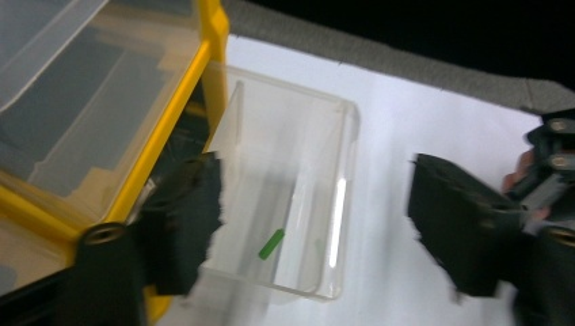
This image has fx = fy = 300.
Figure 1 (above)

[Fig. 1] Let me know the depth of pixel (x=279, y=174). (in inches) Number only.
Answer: 10.5
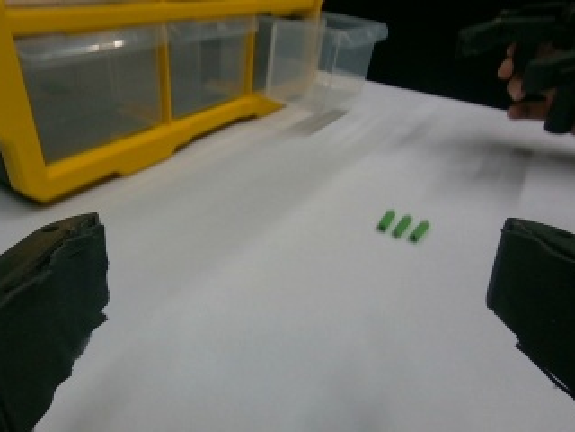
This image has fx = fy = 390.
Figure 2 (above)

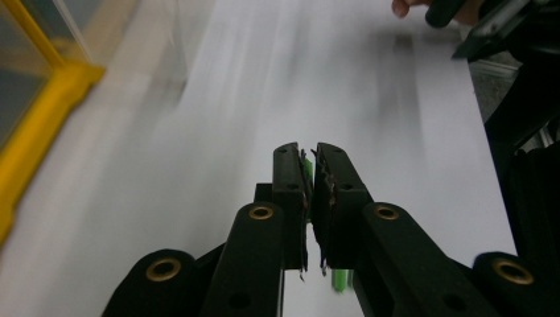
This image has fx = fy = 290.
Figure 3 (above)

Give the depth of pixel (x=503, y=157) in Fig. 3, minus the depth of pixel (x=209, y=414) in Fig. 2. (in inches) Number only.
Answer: 6.1
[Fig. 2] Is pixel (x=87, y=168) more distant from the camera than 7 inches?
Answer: Yes.
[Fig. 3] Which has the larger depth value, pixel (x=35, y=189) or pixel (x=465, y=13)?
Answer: pixel (x=465, y=13)
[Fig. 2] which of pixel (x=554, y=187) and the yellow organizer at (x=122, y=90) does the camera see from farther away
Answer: pixel (x=554, y=187)
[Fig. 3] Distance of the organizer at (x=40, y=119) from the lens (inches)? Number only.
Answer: 7.3
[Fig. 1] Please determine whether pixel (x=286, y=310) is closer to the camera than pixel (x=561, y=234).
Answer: No.
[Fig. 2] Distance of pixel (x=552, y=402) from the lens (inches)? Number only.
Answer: 7.2
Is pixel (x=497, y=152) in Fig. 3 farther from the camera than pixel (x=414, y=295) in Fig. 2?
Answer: Yes.
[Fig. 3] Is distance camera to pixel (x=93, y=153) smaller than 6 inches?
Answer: No.
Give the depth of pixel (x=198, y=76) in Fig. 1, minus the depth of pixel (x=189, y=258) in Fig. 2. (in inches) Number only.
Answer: -2.7
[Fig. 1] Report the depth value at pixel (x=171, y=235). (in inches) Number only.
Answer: 2.6
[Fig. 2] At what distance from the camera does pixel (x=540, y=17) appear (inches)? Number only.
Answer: 14.4
